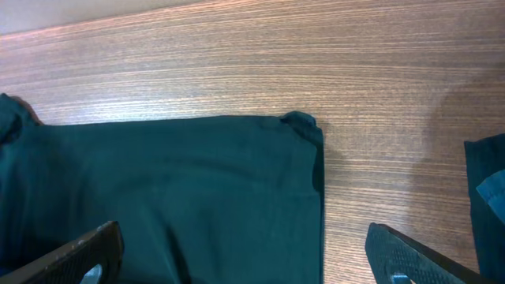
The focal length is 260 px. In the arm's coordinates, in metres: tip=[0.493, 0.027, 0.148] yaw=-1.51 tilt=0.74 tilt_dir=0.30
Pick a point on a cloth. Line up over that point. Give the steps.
Cloth: at (207, 184)
Going straight down, the gripper lands at: (285, 224)
Offset right in the image ≈ -0.081 m
Offset up in the image ≈ 0.040 m
Image right, in the arm's axes = (cos(yaw), sin(yaw)) = (cos(-1.51), sin(-1.51)) = (0.061, -0.998)
Image up, in the arm's axes = (-sin(yaw), cos(yaw)) = (0.998, 0.061)
Move = offset right × image right + offset up × image up = -0.081 × (0.061, -0.998) + 0.040 × (0.998, 0.061) = (0.035, 0.083) m
New position = tip + move = (0.493, 0.027) + (0.035, 0.083) = (0.528, 0.110) m
Distance to move = √(0.035² + 0.083²) = 0.090 m
Lined up before moving (within 0.02 m)? 0.090 ≥ 0.02, so no
